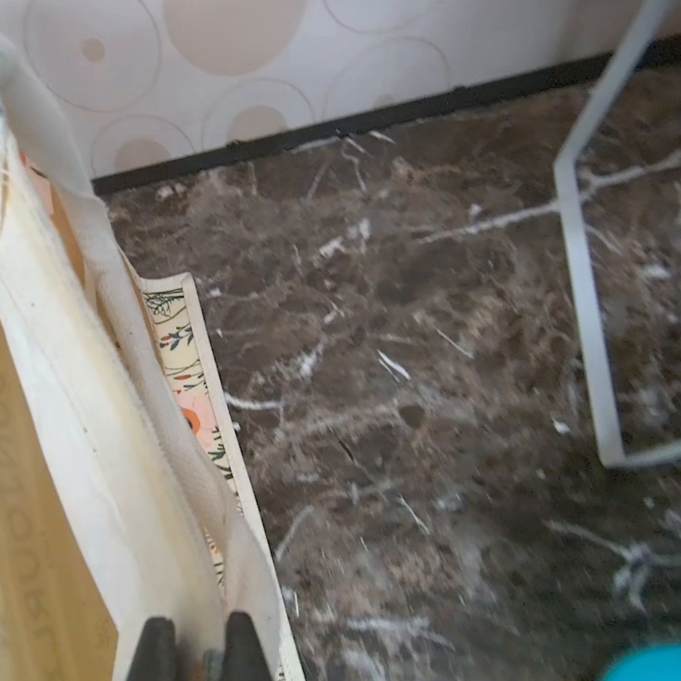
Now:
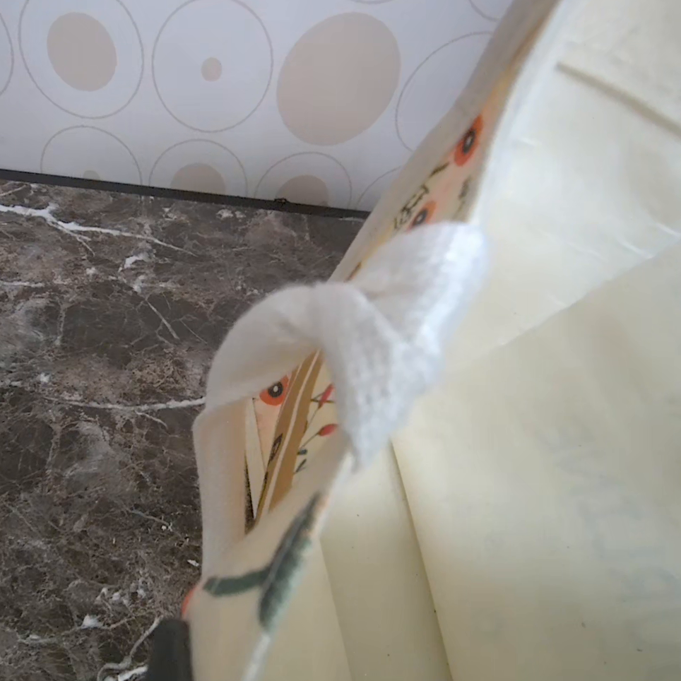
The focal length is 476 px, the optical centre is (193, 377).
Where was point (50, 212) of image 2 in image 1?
hidden
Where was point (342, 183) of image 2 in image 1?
[295, 100]
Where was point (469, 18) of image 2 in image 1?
out of view
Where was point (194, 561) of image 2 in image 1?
hidden
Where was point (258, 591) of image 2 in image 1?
moved
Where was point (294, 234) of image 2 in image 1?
[240, 192]
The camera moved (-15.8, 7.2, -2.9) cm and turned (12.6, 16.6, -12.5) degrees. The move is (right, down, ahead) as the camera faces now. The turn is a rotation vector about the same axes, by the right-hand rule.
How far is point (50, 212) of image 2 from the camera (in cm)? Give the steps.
Match in image 1: hidden, so can't triangulate
Depth by eye ≈ 44.2 cm
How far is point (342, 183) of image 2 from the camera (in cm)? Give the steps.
Match in image 1: (295, 100)
Lens distortion: small, but non-square pixels can throw off triangulation
Depth by eye ≈ 49.4 cm
